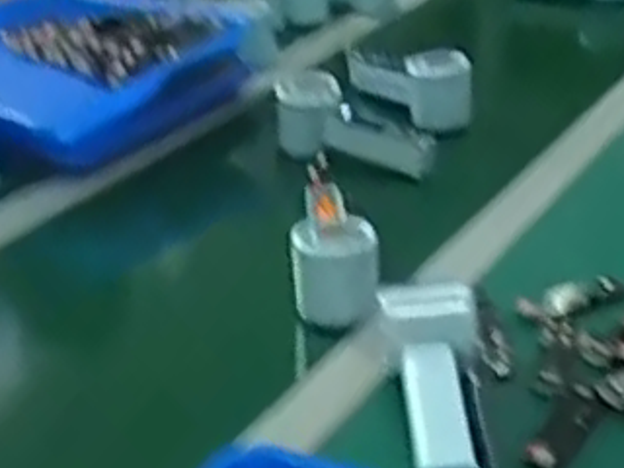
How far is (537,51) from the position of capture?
4.939ft

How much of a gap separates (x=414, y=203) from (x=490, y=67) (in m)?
0.65

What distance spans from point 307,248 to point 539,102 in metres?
0.93

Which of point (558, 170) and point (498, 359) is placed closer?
point (498, 359)

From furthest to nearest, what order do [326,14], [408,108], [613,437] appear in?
[326,14] → [408,108] → [613,437]

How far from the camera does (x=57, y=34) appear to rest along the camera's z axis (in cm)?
106.7

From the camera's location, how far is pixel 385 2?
1.32m

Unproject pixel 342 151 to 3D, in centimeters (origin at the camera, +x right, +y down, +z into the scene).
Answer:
(2.7, -7.2, 98.1)

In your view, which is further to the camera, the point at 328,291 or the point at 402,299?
the point at 328,291

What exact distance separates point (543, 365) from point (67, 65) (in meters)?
0.56

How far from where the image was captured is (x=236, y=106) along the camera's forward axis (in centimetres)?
103.7

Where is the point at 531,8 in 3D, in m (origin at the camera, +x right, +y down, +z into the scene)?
(0.279, -0.287, 1.423)

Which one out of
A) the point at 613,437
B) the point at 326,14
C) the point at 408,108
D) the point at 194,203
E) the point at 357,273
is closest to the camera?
the point at 613,437

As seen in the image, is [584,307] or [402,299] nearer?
[402,299]

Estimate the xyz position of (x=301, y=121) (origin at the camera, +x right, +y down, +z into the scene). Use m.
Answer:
(-0.009, -0.099, 0.994)

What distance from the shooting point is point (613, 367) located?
69.0cm

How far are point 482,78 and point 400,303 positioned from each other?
3.218 ft

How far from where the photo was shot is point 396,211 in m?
1.00

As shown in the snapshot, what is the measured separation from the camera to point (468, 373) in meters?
0.67

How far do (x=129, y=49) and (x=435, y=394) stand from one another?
0.51 m

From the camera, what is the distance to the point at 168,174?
45.95 inches

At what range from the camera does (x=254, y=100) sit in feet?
3.35

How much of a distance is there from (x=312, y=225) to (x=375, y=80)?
0.34 m
